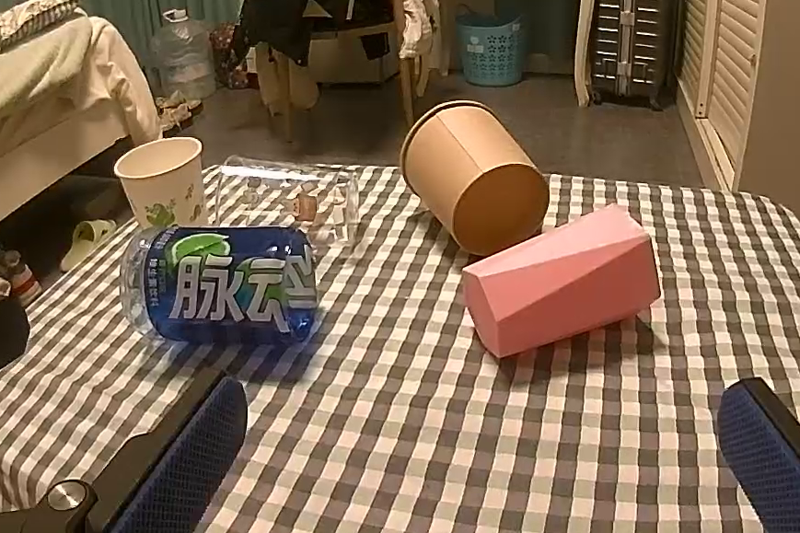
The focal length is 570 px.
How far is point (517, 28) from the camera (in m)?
2.405
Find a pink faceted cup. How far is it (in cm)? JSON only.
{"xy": [560, 282], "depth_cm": 28.8}
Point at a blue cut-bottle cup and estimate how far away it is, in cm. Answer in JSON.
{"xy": [224, 283], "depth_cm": 28.0}
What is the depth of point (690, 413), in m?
0.259
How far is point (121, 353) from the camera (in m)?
0.296
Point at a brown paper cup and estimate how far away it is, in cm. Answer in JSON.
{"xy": [477, 178], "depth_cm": 35.9}
